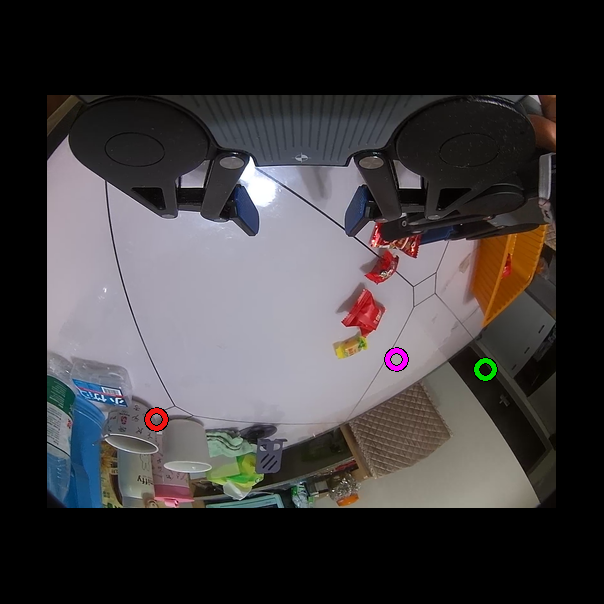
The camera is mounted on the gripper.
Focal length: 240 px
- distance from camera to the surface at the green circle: 2320 mm.
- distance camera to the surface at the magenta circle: 420 mm.
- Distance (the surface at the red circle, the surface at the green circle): 3474 mm.
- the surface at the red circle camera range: 311 mm.
